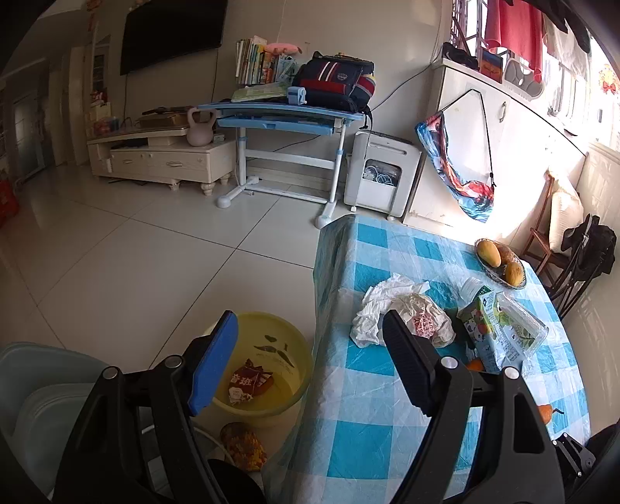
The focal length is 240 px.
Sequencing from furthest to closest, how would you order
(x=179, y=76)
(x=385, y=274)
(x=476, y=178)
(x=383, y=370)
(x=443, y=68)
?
(x=179, y=76) > (x=476, y=178) > (x=443, y=68) > (x=385, y=274) > (x=383, y=370)

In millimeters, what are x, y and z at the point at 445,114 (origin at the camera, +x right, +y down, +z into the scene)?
(681, -677, 897)

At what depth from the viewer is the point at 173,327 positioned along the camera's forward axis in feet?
2.171

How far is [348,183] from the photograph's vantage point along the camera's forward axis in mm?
1270

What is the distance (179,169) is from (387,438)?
5.175 feet

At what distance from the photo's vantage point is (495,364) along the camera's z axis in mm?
181

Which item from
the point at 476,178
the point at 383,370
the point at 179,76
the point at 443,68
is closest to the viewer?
the point at 383,370

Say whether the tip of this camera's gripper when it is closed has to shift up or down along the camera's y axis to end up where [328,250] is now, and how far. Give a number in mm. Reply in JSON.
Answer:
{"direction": "up", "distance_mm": 37}

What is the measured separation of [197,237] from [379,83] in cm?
129.4

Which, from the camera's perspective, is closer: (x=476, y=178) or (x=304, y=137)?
(x=476, y=178)

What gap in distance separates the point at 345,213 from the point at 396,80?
86.8 centimetres

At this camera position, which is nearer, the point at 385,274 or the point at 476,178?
the point at 385,274

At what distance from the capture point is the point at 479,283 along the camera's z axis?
0.285m

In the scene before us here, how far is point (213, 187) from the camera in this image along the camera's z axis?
137.1 centimetres

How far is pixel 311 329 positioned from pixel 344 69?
3.386 feet

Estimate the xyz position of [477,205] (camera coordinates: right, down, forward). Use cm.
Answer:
(93.2, -25.1, 105.7)

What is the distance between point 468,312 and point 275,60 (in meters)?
1.466

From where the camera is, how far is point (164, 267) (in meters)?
0.865

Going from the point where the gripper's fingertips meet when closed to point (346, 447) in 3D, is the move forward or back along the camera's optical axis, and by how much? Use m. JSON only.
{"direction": "forward", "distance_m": 0.021}

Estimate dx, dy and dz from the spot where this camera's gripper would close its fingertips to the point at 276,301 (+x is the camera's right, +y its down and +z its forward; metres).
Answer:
(-0.110, 0.138, 0.686)

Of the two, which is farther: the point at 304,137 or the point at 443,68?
the point at 304,137

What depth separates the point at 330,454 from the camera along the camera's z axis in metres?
0.146

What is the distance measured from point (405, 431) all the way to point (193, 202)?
4.772 ft

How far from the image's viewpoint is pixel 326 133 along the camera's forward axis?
913mm

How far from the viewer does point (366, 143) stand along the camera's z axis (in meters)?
1.071

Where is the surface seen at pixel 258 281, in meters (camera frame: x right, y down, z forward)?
(-0.188, 0.112, 0.881)

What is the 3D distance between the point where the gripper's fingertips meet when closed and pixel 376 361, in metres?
0.146
